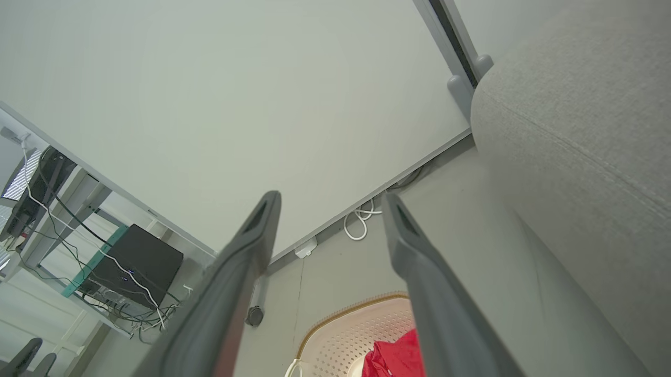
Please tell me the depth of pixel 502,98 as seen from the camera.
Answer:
About 0.328 meters.
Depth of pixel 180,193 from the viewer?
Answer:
About 0.803 meters.
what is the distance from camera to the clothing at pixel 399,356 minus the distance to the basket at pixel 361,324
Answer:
About -0.083 meters.
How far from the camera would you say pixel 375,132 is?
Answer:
About 0.728 meters.
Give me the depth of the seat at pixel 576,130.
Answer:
About 0.222 meters.
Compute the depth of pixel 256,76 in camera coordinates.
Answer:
About 0.631 meters.
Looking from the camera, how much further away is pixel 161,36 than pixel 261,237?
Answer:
About 0.489 meters.
